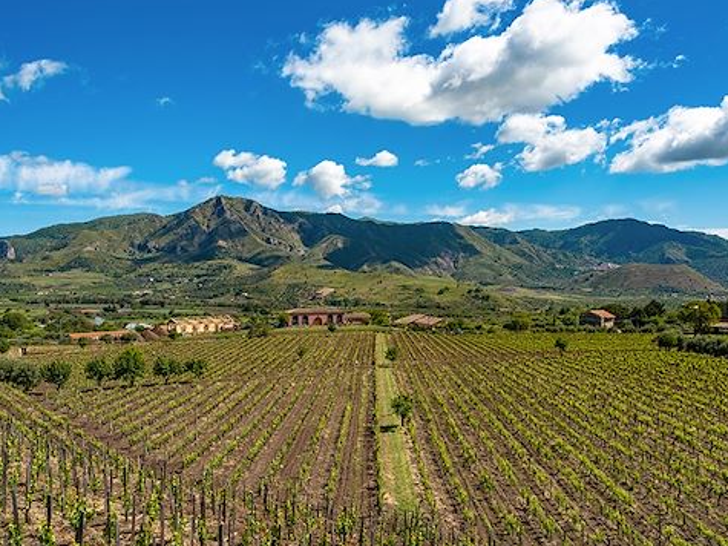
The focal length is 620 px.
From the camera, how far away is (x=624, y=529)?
1014 inches

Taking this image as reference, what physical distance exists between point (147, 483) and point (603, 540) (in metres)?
20.0

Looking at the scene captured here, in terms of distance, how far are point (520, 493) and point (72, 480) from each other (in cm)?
2113

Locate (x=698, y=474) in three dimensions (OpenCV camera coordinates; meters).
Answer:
(18.38, 11.17, 33.36)

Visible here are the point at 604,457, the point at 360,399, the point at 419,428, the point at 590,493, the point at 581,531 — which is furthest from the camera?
the point at 360,399

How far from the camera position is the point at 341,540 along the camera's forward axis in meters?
23.0

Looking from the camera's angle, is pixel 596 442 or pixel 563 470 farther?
pixel 596 442

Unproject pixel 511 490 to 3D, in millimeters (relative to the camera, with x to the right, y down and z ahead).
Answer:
(7597, 11266, 31265)

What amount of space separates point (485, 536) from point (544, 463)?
468 inches

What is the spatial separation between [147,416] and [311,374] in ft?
96.4

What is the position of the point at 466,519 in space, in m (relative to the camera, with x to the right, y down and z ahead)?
(4.61, 11.10, 27.12)

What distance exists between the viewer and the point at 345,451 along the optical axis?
127 ft

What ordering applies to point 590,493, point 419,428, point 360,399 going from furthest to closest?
1. point 360,399
2. point 419,428
3. point 590,493

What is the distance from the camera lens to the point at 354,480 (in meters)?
32.8

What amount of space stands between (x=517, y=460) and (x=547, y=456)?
224cm

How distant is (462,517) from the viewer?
27549 mm

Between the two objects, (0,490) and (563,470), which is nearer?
(0,490)

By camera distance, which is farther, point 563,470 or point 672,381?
point 672,381

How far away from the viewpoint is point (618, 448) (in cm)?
3865

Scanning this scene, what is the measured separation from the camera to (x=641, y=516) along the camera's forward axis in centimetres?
2769

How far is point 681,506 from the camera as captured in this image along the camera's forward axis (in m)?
28.9

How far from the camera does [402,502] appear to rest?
96.2 feet

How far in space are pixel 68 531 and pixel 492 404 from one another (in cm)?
4157
